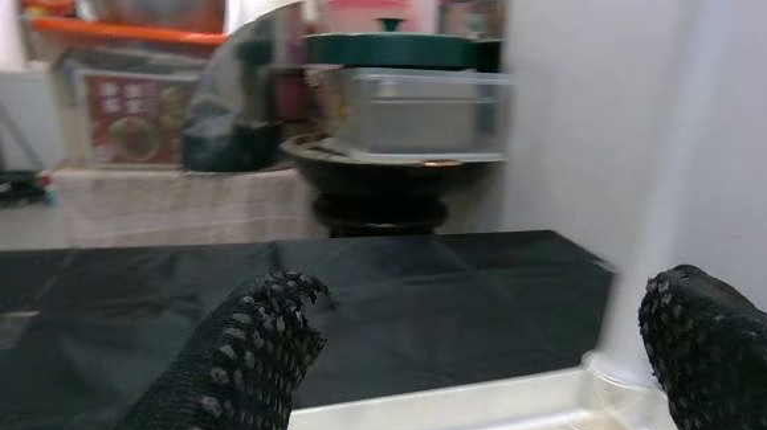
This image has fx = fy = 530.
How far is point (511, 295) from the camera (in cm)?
65.7
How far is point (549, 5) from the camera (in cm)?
84.5
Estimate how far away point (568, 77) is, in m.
0.822
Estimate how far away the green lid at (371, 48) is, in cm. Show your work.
Real size: about 30.2 cm
Opposite edges: (306, 47), (474, 52)
Size in pixels = sqrt((474 - 306)^2 + (52 - 47)^2) = 168 px
Depth = focal length * real size / size in pixels = 530 * 30.2 / 168 = 95.3 cm
